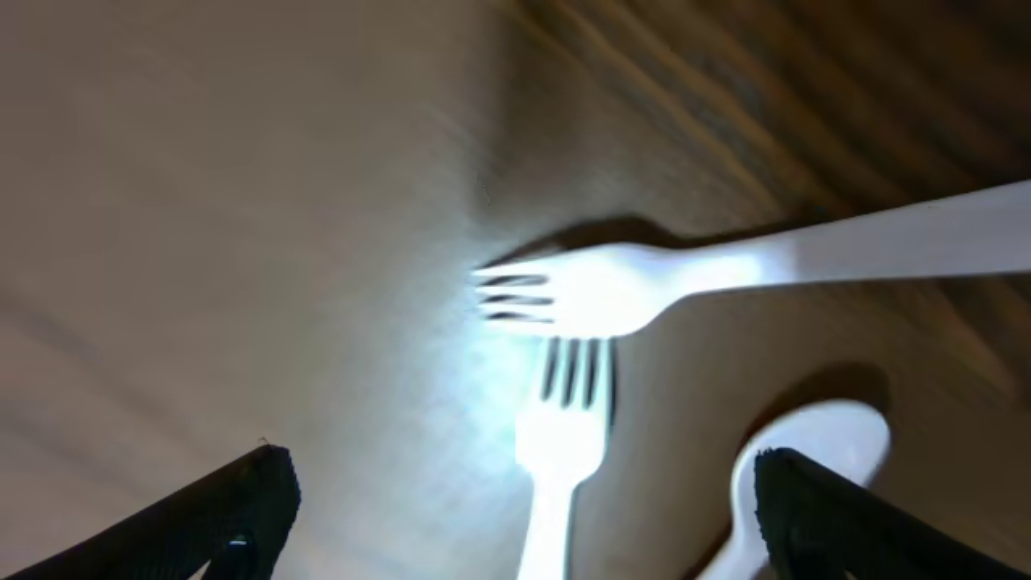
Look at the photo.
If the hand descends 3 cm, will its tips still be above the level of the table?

Yes

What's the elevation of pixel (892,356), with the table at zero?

0.0 cm

